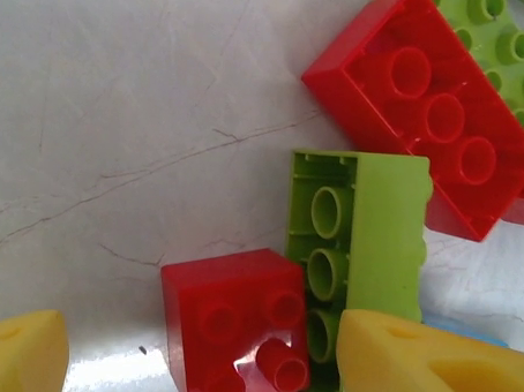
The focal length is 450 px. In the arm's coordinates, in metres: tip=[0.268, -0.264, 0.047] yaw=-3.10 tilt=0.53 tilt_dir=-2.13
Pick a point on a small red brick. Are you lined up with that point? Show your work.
Small red brick: pixel (234, 329)
Where the gripper would land: (187, 316)
Offset right in the image ≈ 0.012 m
Offset up in the image ≈ -0.004 m
Image right, in the arm's axes = (cos(yaw), sin(yaw)) = (cos(-3.10), sin(-3.10)) = (-0.999, -0.042)
Image up, in the arm's axes = (-sin(yaw), cos(yaw)) = (0.042, -0.999)
Move = offset right * image right + offset up * image up = 0.012 * (-0.999, -0.042) + (-0.004) * (0.042, -0.999) = (-0.012, 0.003) m
Target = tip + move = (0.268, -0.264) + (-0.012, 0.003) = (0.256, -0.261) m
Length of the move = sqrt((-0.012)^2 + 0.003^2) = 0.012 m
Lined up (within 0.02 m)? 0.012 < 0.02, so yes
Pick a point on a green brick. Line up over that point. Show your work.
Green brick: pixel (361, 254)
Where the gripper would land: (187, 316)
Offset right in the image ≈ 0.037 m
Offset up in the image ≈ 0.014 m
Image right, in the arm's axes = (cos(yaw), sin(yaw)) = (cos(-3.10), sin(-3.10)) = (-0.999, -0.042)
Image up, in the arm's axes = (-sin(yaw), cos(yaw)) = (0.042, -0.999)
Move = offset right * image right + offset up * image up = 0.037 * (-0.999, -0.042) + 0.014 * (0.042, -0.999) = (-0.036, -0.016) m
Target = tip + move = (0.268, -0.264) + (-0.036, -0.016) = (0.232, -0.280) m
Length of the move = sqrt((-0.036)^2 + (-0.016)^2) = 0.039 m
Lined up to begin with (within 0.02 m)? 0.039 >= 0.02, so no
